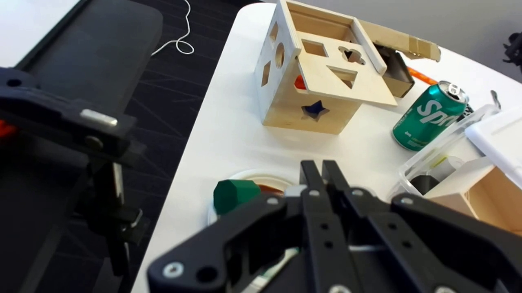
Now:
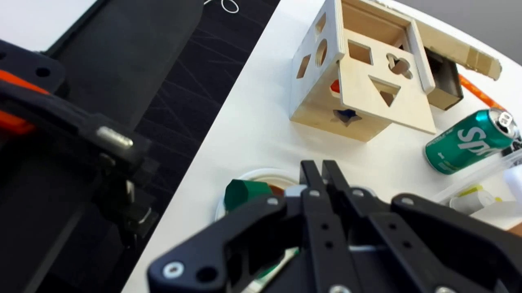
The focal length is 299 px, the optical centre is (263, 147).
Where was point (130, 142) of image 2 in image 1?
[115, 121]
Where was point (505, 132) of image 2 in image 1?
[457, 99]
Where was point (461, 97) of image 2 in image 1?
[413, 82]
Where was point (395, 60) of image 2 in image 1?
[347, 52]
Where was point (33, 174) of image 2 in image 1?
[16, 178]
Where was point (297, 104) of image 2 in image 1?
[266, 107]
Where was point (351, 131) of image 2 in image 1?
[322, 126]
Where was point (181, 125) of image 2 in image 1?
[154, 167]
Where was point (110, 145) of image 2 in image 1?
[96, 124]
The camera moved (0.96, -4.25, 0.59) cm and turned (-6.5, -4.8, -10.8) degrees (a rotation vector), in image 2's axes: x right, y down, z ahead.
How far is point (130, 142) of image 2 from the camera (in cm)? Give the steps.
Match in image 1: (115, 121)
Lens distortion: small
Corrected for the turn = (115, 121) rotated by (6.5, 4.8, 10.8) degrees = (153, 63)
Disparity in y = 63 − 142 = -79 px
Pixels from centre = 63 − 147 = -84 px
Depth = (focal length × move down − pixels from centre × move ahead) / disparity = (299 × (-4.25) − (-84) × 0.59) / (-79) = (-1270.75 − (-49.56)) / (-79) = -1221.19 / (-79) = 15.5 cm
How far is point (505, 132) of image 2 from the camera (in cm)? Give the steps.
Match in image 1: (457, 99)
Lens distortion: small
Corrected for the turn = (457, 99) rotated by (6.5, 4.8, 10.8) degrees = (508, 103)
Disparity in y = 103 − 132 = -29 px
Pixels from centre = 103 − 147 = -44 px
Depth = (focal length × move down − pixels from centre × move ahead) / disparity = (299 × (-4.25) − (-44) × 0.59) / (-29) = (-1270.75 − (-25.96)) / (-29) = -1244.79 / (-29) = 42.9 cm
